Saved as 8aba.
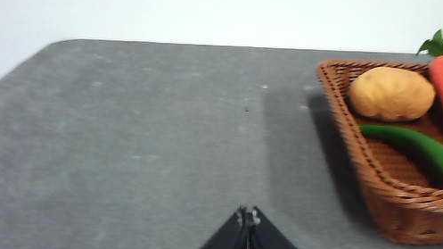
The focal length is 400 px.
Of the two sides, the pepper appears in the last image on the right.
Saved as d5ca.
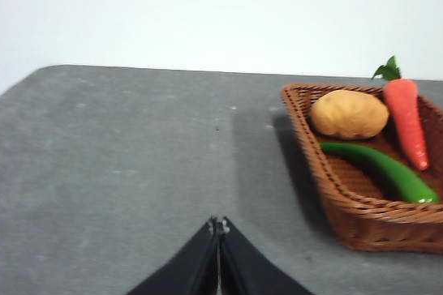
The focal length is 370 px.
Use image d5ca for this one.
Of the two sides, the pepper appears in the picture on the right.
